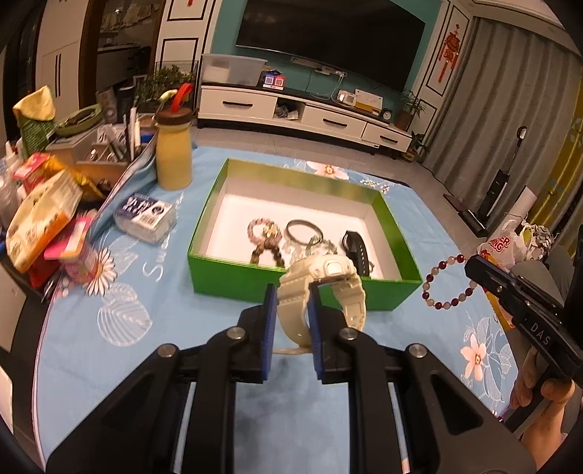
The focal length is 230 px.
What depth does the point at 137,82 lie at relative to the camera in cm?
219.8

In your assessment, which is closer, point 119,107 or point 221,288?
point 221,288

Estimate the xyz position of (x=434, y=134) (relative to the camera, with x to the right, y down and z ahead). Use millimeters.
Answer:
(1780, -1256, 2212)

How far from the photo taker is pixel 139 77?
2156mm

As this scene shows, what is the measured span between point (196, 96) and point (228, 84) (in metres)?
0.34

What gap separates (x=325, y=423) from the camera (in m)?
0.17

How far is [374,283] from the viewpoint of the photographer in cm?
23.7

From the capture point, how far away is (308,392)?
19.8 cm

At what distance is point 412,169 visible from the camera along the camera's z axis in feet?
7.26

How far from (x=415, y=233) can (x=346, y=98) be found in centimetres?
189.8

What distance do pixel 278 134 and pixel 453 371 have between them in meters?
1.96

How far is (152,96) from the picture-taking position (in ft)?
4.35

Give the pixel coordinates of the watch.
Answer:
(324, 290)

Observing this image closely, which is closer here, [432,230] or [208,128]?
[432,230]

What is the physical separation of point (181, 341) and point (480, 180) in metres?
2.61

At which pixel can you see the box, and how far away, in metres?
(232, 282), 0.228 metres

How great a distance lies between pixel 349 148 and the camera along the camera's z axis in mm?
2034

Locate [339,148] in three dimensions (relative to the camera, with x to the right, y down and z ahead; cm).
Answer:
(44.0, -80.7, 195.3)

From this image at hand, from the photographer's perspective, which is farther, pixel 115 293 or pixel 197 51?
pixel 197 51
